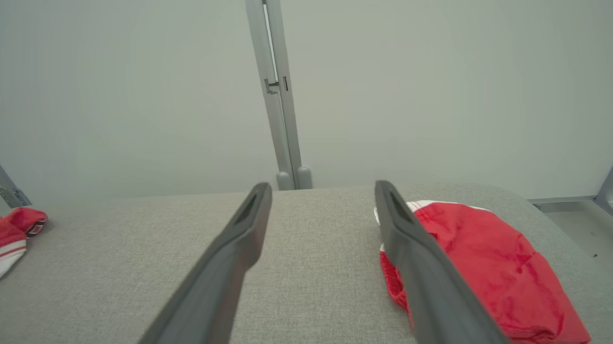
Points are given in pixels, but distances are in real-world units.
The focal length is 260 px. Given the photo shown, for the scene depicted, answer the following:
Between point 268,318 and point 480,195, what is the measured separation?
36.6cm

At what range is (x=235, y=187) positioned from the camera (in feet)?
2.574

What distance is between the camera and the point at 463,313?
5.8cm

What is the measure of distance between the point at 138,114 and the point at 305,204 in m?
0.561

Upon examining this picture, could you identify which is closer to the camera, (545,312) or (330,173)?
(545,312)

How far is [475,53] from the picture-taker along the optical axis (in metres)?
0.565

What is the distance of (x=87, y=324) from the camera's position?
0.850ft

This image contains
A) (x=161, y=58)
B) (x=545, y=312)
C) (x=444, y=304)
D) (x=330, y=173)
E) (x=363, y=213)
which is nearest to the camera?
(x=444, y=304)

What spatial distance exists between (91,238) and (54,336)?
161mm

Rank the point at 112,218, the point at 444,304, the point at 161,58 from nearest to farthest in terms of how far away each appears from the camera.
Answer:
the point at 444,304 < the point at 112,218 < the point at 161,58

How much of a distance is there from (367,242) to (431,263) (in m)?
0.261

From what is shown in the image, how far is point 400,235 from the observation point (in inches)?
3.11

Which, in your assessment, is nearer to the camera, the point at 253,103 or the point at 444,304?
the point at 444,304

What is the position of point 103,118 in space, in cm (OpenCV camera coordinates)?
(-55.0, -14.4, 69.9)

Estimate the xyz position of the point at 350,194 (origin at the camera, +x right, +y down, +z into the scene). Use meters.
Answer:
(0.071, 0.037, 0.426)

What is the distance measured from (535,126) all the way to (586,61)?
176 millimetres

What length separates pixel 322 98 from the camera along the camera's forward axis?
0.644 m

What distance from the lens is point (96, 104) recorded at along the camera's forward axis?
678 mm

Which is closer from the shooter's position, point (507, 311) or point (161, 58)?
point (507, 311)

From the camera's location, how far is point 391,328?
230mm

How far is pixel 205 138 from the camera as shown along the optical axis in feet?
2.324

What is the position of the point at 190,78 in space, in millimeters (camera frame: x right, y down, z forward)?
(-282, -227, 630)

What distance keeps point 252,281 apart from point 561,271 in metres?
0.341
